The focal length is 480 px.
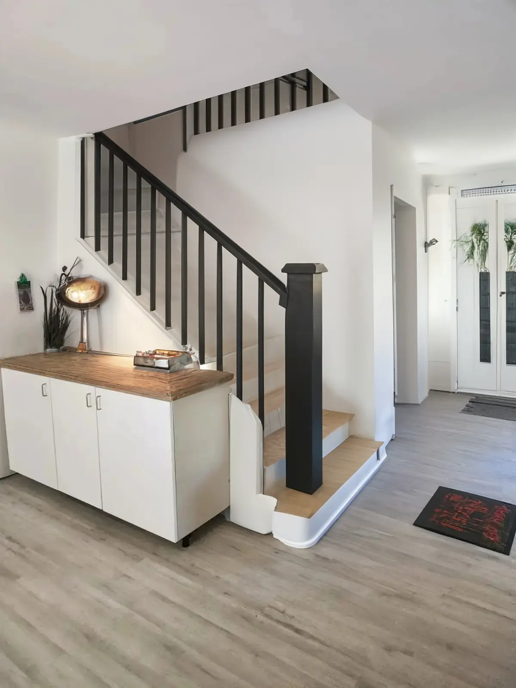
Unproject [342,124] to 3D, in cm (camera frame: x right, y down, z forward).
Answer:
(60, -154, 340)

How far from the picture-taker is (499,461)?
3467 mm

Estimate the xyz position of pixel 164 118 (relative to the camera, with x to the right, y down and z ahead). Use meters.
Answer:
(-0.87, -2.10, 4.50)

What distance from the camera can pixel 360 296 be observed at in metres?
3.45

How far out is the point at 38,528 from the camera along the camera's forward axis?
2633 millimetres

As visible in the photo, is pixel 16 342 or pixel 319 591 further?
pixel 16 342

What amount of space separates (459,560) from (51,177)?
3486mm

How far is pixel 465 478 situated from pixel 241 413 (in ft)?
5.55

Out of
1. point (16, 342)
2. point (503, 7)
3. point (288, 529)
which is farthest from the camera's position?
point (16, 342)

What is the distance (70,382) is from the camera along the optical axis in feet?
8.80

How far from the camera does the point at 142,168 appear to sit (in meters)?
3.22

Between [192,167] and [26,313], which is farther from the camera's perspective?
[192,167]

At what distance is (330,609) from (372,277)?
216 centimetres

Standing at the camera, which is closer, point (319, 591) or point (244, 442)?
point (319, 591)

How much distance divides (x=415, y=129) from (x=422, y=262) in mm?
1788

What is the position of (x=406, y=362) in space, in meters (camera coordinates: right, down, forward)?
(1.53, 0.19, 4.98)

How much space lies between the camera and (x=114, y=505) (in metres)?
2.54

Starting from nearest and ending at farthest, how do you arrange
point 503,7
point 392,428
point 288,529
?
point 503,7
point 288,529
point 392,428

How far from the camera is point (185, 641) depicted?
1.79m

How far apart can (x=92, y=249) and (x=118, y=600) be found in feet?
7.48

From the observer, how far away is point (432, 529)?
101 inches

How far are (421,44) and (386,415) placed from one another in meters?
2.49

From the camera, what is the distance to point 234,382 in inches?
121
